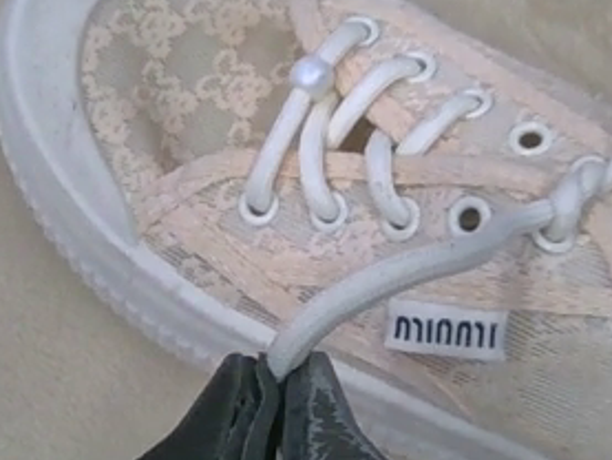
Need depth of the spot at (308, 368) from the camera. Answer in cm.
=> Approximately 13.3 centimeters.
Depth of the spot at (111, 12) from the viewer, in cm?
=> Approximately 21.9 centimeters.
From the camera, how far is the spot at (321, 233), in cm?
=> Approximately 19.8 centimeters.
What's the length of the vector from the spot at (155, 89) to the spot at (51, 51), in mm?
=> Approximately 25 millimeters.
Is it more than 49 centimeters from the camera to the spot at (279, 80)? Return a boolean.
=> False
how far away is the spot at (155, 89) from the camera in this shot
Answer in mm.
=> Approximately 223 millimeters.
